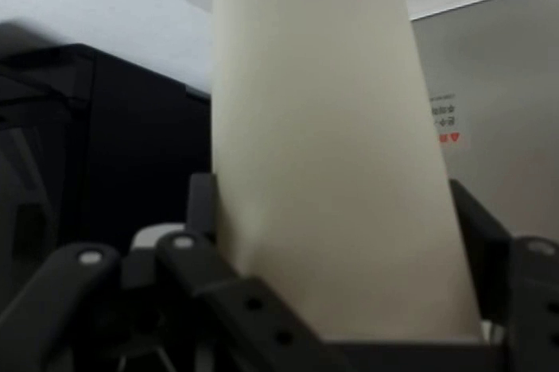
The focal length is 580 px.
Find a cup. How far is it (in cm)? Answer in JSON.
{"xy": [316, 86], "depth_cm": 14.2}
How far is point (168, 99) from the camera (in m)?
0.475
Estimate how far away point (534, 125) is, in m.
0.263
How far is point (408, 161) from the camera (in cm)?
13.7
